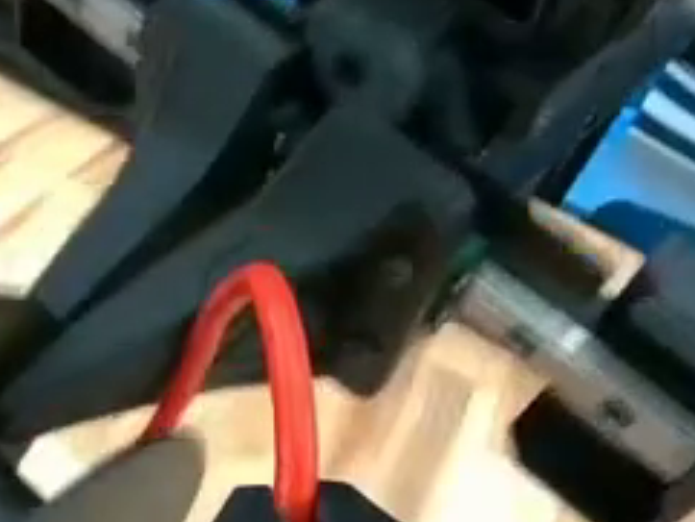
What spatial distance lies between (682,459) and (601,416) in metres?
0.015

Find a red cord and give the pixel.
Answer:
[295,416]

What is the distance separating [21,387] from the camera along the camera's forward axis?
0.138 metres

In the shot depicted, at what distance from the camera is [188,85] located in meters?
0.169

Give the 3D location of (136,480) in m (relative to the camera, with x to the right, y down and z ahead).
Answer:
(-0.033, 0.034, 0.141)

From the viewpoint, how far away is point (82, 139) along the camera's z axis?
0.543 m

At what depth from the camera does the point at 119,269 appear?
0.151 meters

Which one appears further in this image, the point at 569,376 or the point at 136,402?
the point at 569,376

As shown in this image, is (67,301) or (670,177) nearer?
(67,301)

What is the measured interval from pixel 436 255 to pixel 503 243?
0.075 feet

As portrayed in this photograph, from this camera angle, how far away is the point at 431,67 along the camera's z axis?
0.174m

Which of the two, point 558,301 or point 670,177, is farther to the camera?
point 670,177

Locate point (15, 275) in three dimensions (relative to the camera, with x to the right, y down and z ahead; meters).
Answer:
(-0.160, 0.006, 0.434)

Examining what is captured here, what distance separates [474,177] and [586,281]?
0.027m

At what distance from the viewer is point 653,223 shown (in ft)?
4.610

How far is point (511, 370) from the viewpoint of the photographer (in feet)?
1.732

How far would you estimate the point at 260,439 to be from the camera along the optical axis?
1.361 ft
